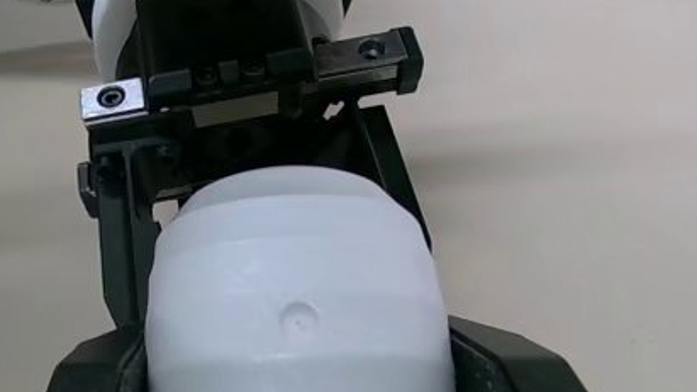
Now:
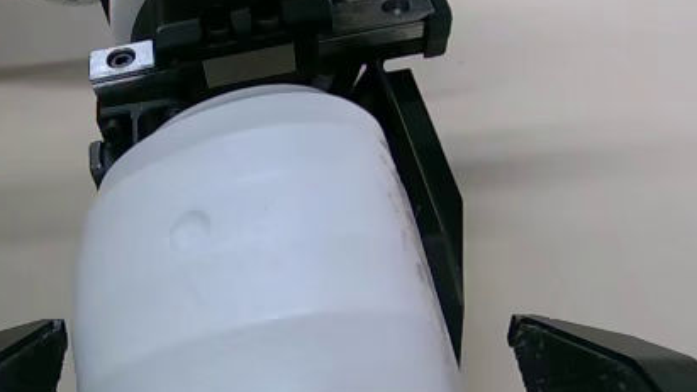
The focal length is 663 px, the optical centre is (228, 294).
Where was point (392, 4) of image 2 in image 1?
[368, 45]
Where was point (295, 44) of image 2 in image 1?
[279, 91]
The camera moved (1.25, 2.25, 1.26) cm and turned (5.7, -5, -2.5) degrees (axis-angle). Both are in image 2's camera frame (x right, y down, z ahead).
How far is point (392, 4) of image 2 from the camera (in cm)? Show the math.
Match in image 1: (368, 45)
Lens distortion: small
Corrected for the turn = (368, 45) rotated by (-5.7, 5, 2.5) degrees = (434, 121)
Parallax in y = 121 - 4 = 117 px
Pixels from centre = 121 - 294 = -173 px
Depth = (focal length * move down - pixels from centre * move ahead) / parallax = (663 * 2.25 - (-173) * 1.26) / 117 = (1491.75 - (-217.98)) / 117 = 1709.73 / 117 = 14.6 cm
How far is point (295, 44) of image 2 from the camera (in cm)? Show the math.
Match in image 1: (279, 91)
Lens distortion: small
Corrected for the turn = (279, 91) rotated by (-5.7, 5, 2.5) degrees = (343, 163)
Parallax in y = 163 - 44 = 119 px
Pixels from centre = 163 - 294 = -131 px
Depth = (focal length * move down - pixels from centre * move ahead) / parallax = (663 * 2.25 - (-131) * 1.26) / 119 = (1491.75 - (-165.06)) / 119 = 1656.81 / 119 = 13.9 cm
